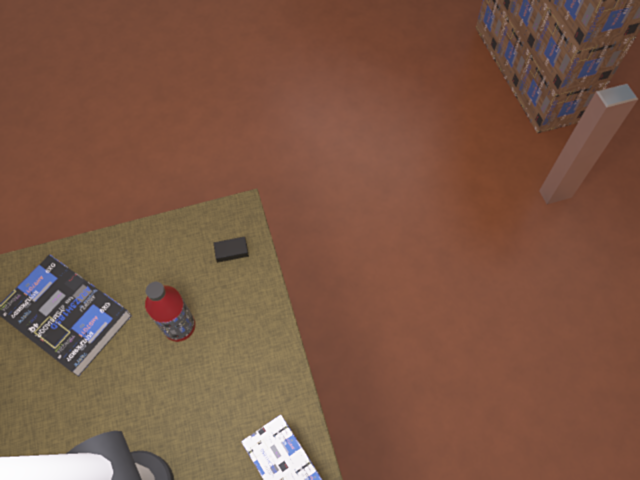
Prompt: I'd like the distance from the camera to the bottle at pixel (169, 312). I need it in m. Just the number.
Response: 1.015

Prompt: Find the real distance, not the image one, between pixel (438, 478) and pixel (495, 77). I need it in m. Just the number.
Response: 1.515

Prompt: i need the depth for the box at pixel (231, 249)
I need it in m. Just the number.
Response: 1.195

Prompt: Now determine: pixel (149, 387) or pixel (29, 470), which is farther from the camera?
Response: pixel (149, 387)

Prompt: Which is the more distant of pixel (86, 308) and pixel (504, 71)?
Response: pixel (504, 71)

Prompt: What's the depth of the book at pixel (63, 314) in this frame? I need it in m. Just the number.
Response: 1.126

